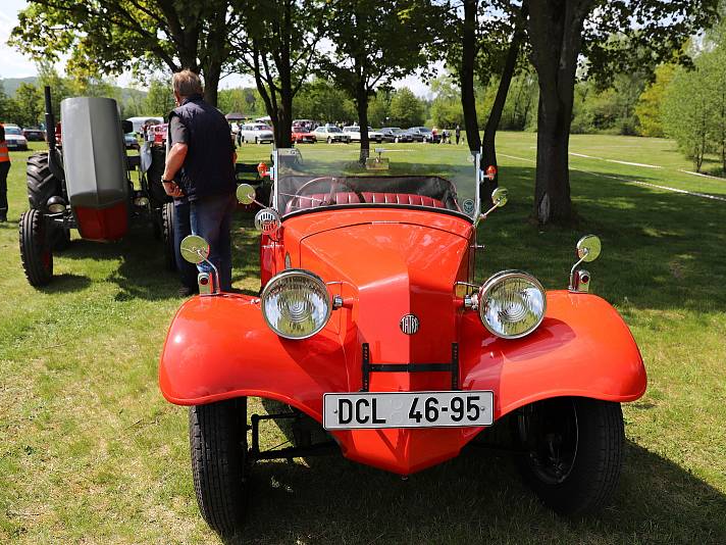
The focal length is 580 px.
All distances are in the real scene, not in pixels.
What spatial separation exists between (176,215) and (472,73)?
9.80m

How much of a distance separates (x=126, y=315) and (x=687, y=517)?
4817 mm

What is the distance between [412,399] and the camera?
2.37m

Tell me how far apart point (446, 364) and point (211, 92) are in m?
13.7

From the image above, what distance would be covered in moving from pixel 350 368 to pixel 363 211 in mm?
1190

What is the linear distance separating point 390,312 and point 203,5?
8386mm

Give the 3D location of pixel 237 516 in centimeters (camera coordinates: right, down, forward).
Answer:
(-57, 111, 262)

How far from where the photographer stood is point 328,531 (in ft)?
8.89

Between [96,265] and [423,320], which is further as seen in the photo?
[96,265]

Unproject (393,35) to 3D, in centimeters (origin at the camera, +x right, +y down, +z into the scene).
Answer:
(68, -538, 1314)

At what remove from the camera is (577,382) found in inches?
97.1

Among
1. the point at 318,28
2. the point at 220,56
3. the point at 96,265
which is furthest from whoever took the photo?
the point at 318,28

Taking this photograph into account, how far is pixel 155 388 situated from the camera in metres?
4.18

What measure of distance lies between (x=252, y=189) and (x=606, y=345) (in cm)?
240

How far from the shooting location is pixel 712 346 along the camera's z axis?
5.09m

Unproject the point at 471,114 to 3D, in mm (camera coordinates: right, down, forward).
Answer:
(2452, -3558, 13088)

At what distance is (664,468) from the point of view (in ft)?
10.8

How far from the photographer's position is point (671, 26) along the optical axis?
38.2 feet

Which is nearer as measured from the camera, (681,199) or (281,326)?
(281,326)

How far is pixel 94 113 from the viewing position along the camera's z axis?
583 centimetres

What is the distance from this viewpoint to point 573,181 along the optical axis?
19958mm

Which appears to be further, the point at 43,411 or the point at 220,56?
the point at 220,56

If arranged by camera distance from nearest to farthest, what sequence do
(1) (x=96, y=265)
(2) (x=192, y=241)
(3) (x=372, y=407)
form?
(3) (x=372, y=407), (2) (x=192, y=241), (1) (x=96, y=265)
